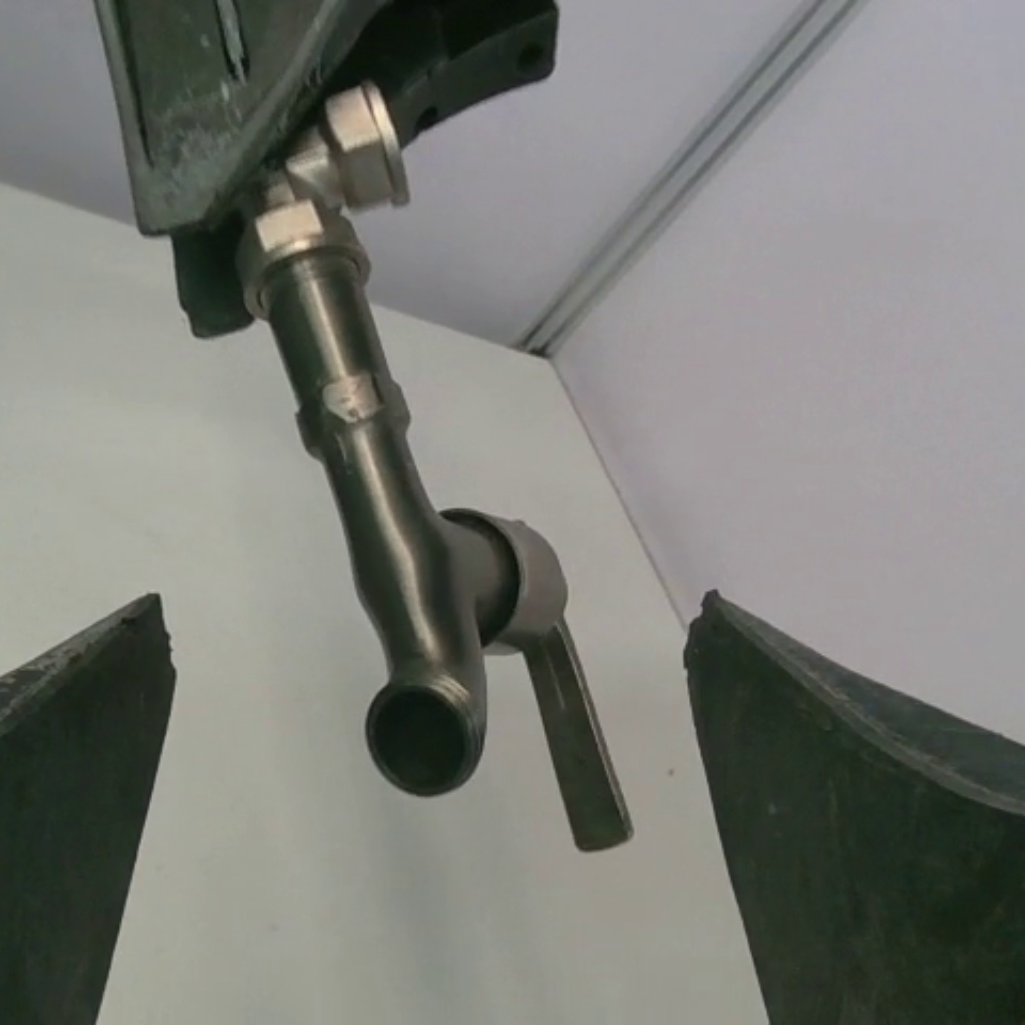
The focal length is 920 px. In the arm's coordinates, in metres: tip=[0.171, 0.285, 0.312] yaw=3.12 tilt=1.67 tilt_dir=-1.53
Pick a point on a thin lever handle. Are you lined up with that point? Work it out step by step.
Thin lever handle: at (562, 695)
Going straight down, the gripper lands at: (431, 617)
Gap right in the picture ≈ 0.054 m
Gap up in the picture ≈ 0.022 m, after correcting for the viewing angle (in raw pixels, the point is below the landing spot)
Picture right, in the arm's axes = (cos(yaw), sin(yaw)) = (cos(3.12), sin(3.12)) = (-1.000, 0.022)
Picture up, in the arm's axes = (-sin(yaw), cos(yaw)) = (-0.022, -1.000)
Move = gap right × picture right + gap up × picture up = 0.054 × (-1.000, 0.022) + 0.022 × (-0.022, -1.000) = (-0.054, -0.021) m
Goal = tip + move = (0.171, 0.285) + (-0.054, -0.021) = (0.117, 0.264) m
Distance to move = √((-0.054)² + (-0.021)²) = 0.058 m
Lined up (within 0.02 m)? 0.058 ≥ 0.02, so no
